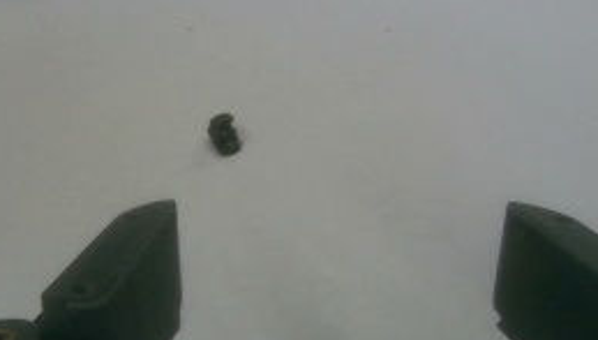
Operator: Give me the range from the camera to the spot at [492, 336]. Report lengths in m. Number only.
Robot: 0.153
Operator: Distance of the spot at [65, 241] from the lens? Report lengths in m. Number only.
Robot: 0.185
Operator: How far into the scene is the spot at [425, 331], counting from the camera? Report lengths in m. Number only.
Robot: 0.155
